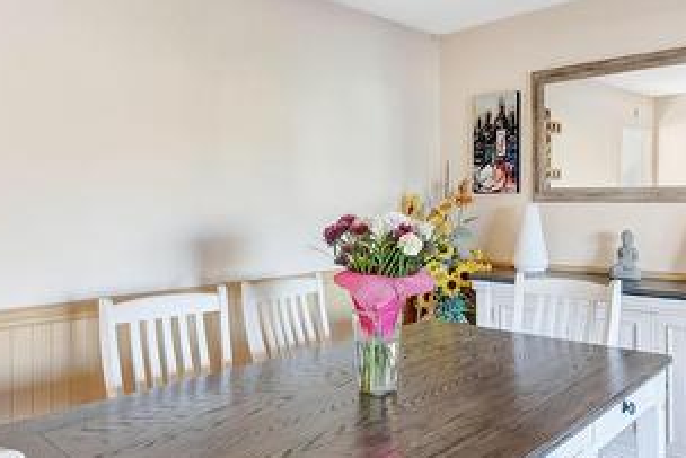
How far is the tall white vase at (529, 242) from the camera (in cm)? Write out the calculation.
Endpoints: (531, 203), (531, 273)
Real span ~ 37.8 cm
Apparent span = 273 - 203 = 70 px
Focal length ~ 580 px
Distance from the camera = focal length * real span / apparent span = 580 * 37.8 / 70 = 313.2 cm
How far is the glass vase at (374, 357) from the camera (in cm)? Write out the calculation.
Endpoints: (354, 317), (393, 391)
Real span ~ 21.3 cm
Apparent span = sqrt((393 - 354)**2 + (391 - 317)**2) = 84 px
Distance from the camera = focal length * real span / apparent span = 580 * 21.3 / 84 = 147.1 cm
